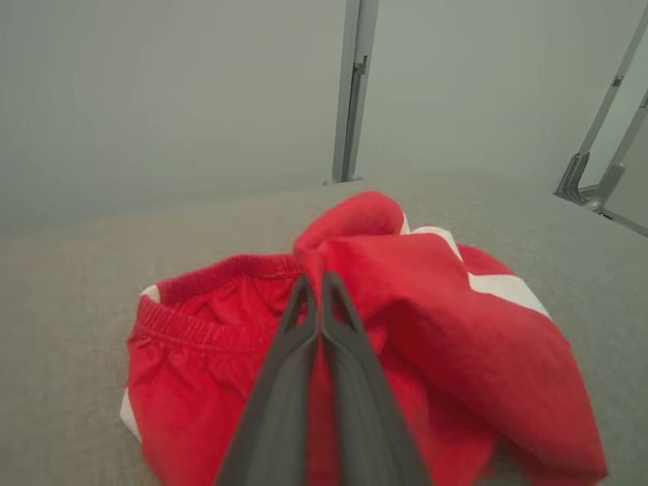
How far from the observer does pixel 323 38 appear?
62.2 cm

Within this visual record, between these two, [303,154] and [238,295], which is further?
[303,154]

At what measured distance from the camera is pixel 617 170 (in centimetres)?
101.2

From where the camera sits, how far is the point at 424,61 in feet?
2.44

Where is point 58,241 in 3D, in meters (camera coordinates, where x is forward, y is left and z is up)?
(0.308, 0.249, 0.001)

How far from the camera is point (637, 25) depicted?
0.92 meters

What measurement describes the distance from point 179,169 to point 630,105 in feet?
4.39

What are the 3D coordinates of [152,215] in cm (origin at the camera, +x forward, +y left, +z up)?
(35.8, 18.4, 2.9)

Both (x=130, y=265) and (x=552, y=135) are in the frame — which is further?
(x=552, y=135)

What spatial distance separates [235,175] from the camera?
68.8 centimetres

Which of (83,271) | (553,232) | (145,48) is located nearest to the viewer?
(83,271)

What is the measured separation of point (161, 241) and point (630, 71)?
4.658ft

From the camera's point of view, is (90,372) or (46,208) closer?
(90,372)

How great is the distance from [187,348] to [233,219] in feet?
0.63

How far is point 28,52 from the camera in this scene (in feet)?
1.46

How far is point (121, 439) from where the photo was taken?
16.4 cm

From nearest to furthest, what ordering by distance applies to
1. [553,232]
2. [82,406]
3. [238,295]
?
[82,406]
[238,295]
[553,232]

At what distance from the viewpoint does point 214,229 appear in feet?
1.10

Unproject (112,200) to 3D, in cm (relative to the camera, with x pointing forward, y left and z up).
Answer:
(60.6, 38.8, 7.7)

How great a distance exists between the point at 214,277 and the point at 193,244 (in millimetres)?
89

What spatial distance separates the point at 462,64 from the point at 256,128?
1.723 feet

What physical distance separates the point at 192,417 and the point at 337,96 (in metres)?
0.67

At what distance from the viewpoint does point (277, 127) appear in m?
0.67
